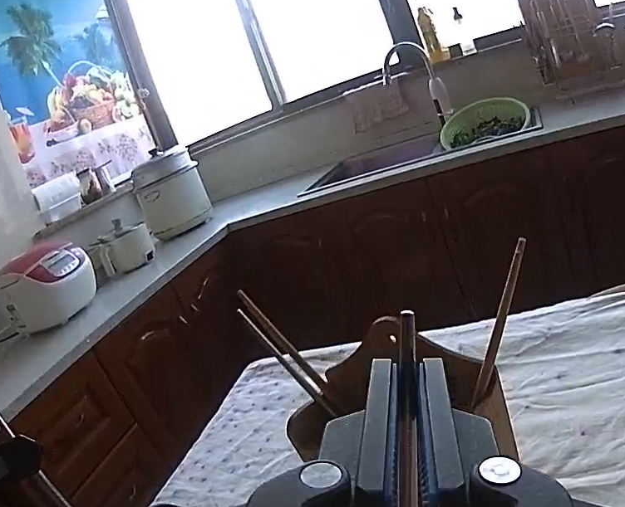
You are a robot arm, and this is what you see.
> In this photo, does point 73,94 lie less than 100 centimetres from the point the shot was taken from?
No
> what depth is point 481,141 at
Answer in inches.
58.0 inches
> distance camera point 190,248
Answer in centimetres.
167.1 centimetres
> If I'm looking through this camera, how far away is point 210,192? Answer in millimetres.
2523 millimetres
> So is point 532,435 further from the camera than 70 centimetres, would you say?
No
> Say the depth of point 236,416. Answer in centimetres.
68.3 centimetres
